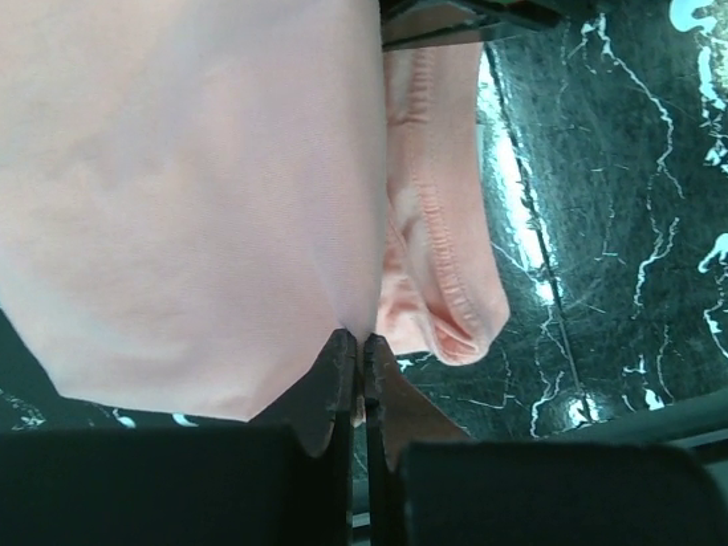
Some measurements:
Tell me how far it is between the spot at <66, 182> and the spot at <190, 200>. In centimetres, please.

roughly 5.2 cm

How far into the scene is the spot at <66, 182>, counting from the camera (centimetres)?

roughly 20.5 cm

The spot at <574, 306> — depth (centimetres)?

roughly 24.1 cm

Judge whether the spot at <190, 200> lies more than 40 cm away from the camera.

no

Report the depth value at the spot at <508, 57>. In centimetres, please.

roughly 20.4 cm

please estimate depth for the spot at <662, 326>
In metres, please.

roughly 0.241 m

